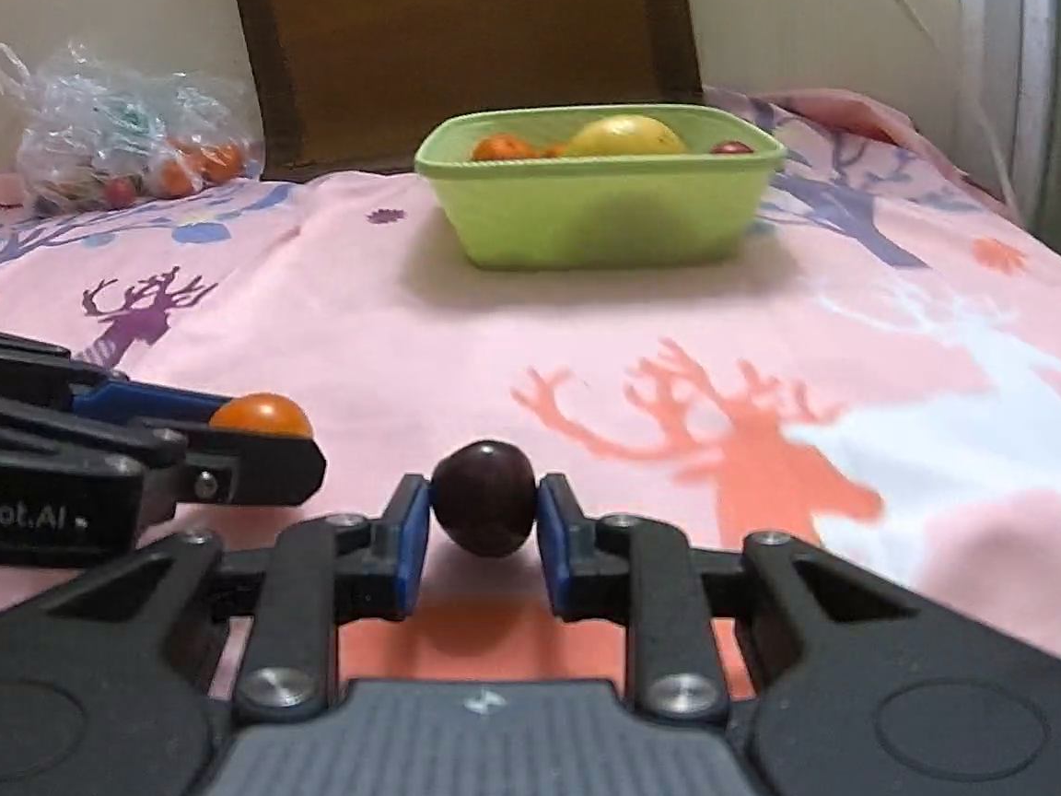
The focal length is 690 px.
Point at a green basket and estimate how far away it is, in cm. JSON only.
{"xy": [588, 217], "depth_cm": 28.8}
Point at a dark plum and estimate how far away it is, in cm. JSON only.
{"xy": [484, 498], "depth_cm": 12.9}
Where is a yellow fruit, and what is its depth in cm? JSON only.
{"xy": [627, 134], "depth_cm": 28.9}
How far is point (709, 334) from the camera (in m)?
0.241
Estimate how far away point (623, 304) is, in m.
0.270
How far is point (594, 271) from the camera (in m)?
0.304
